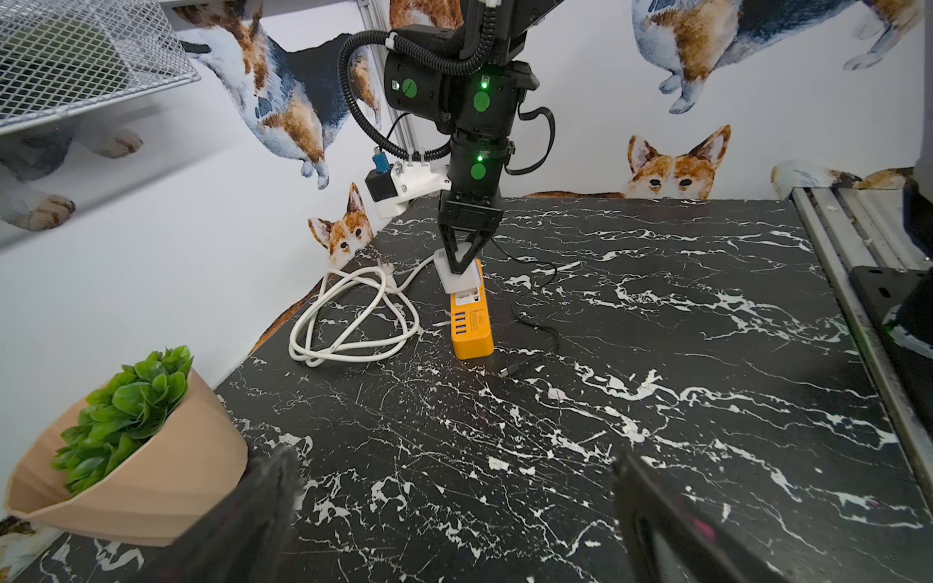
Is the orange power strip left or right of the gripper, and by how much? Give it in metres. Positive means right. Answer: +0.018
Estimate how far from the lens the orange power strip is. Give it in metres. Answer: 0.396
